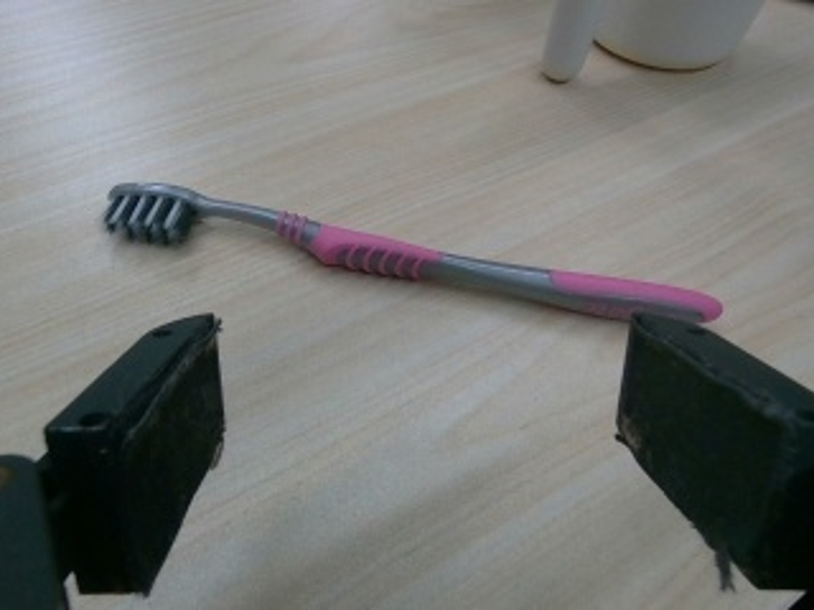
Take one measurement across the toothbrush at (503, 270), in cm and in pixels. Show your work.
True size ≈ 18.9 cm
Endpoints: (109, 204), (721, 307)
Apparent size = √((721 - 109)² + (307 - 204)²) = 621 px
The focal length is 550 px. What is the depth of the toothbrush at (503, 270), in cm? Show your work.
Distance = focal length · true size / apparent size = 550 · 18.9 / 621 = 16.7 cm
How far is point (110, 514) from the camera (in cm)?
6.4
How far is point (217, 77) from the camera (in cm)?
22.7
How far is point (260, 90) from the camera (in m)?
0.223
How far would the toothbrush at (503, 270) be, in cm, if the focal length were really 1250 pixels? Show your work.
Distance = focal length · true size / apparent size = 1250 · 18.9 / 621 = 38.0 cm
